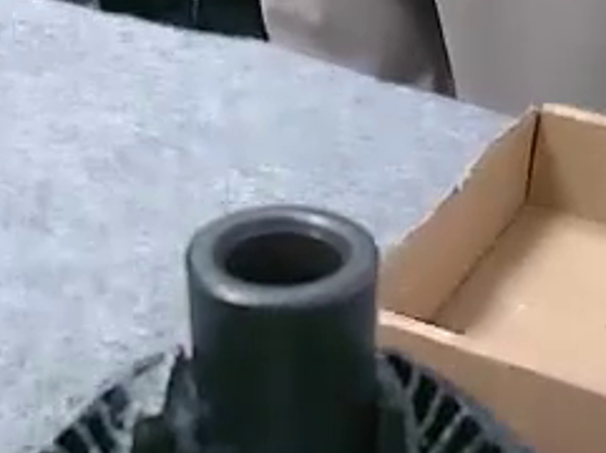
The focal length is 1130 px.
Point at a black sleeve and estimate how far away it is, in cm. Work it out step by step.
Position in the image: (287, 381)
Opposite edges: (165, 409), (379, 380)
Apparent size = √((379 − 165)² + (409 − 380)²) = 216 px
Physical size ≈ 2.3 cm
Depth = focal length × physical size / apparent size = 1130 × 2.3 / 216 = 12.0 cm
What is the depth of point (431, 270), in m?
0.360
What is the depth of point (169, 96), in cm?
50.8
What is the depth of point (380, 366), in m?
0.130
